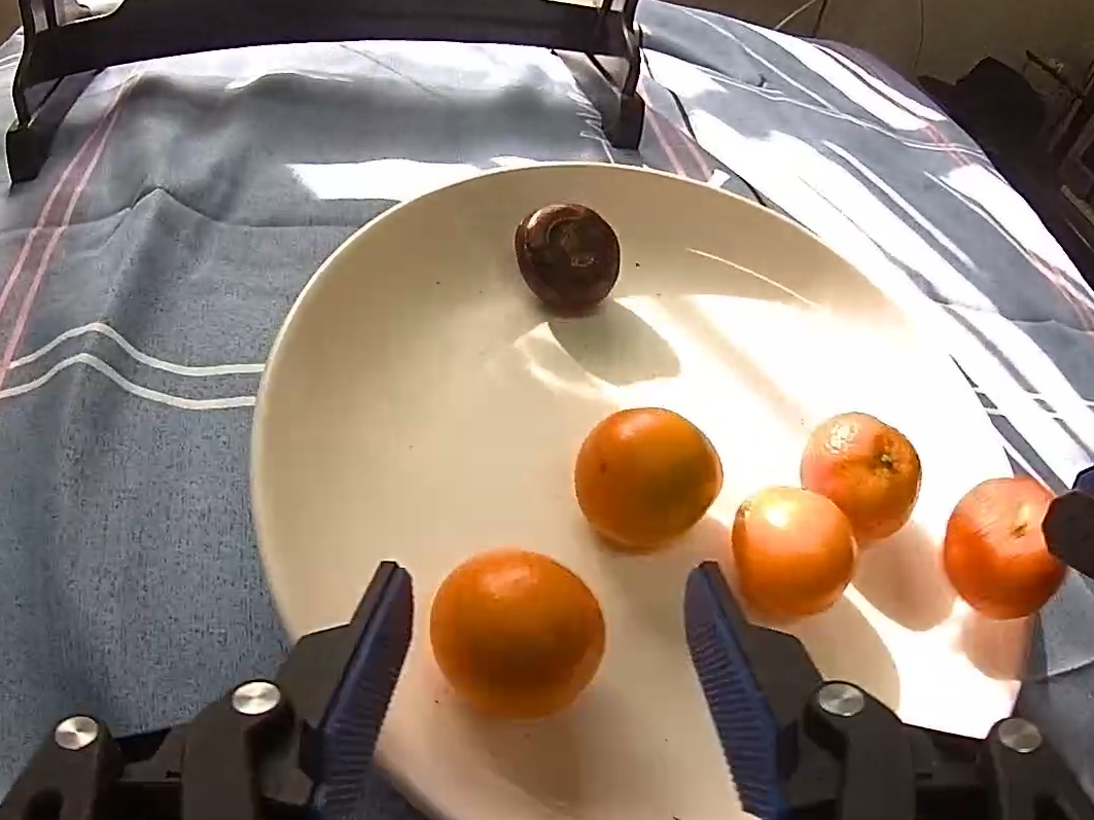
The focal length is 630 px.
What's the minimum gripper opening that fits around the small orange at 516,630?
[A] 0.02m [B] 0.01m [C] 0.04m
[C] 0.04m

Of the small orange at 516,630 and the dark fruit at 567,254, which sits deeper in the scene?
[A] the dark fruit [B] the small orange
[A] the dark fruit

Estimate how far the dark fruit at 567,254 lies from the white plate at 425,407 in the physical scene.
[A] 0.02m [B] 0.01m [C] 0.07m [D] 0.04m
[C] 0.07m

